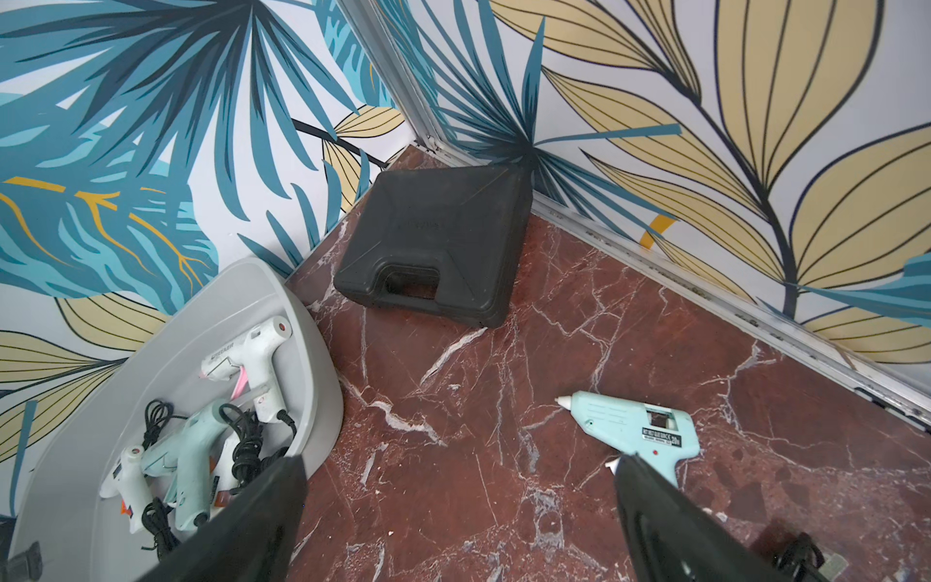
The teal glue gun at x=651, y=431 is on the left or the right of the end effector?
Options: left | right
right
how far from the black case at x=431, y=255 are the gripper tips right now
Options: 11.4 cm | 30.7 cm | 18.7 cm
30.7 cm
Along the tool's pointing axis, how far past the tip is the teal glue gun at x=651, y=431?
Options: 26.6 cm | 13.6 cm | 52.3 cm | 102.7 cm
13.6 cm
